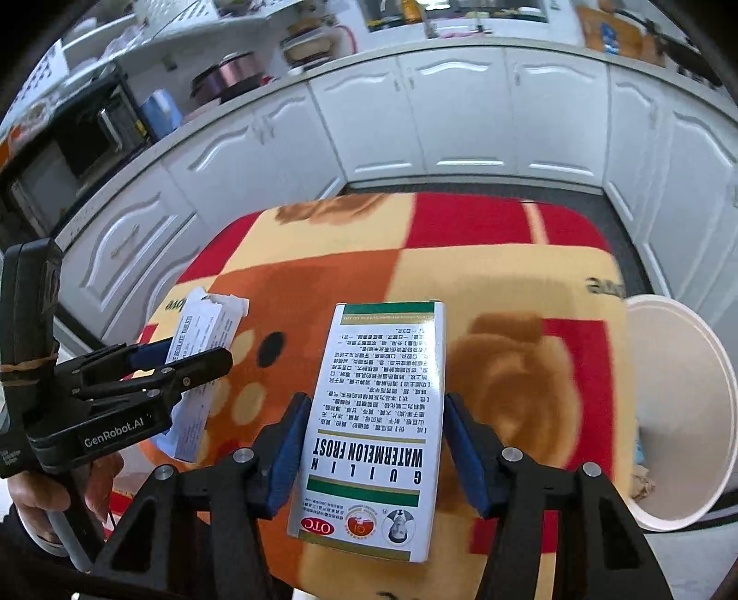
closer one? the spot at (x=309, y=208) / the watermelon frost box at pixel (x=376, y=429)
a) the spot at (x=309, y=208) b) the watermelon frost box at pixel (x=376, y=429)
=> b
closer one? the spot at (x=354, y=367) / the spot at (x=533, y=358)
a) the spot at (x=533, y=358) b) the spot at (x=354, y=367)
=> b
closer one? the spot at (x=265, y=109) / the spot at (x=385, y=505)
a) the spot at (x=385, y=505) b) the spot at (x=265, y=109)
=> a
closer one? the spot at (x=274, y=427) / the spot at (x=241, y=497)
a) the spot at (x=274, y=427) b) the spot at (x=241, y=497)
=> b
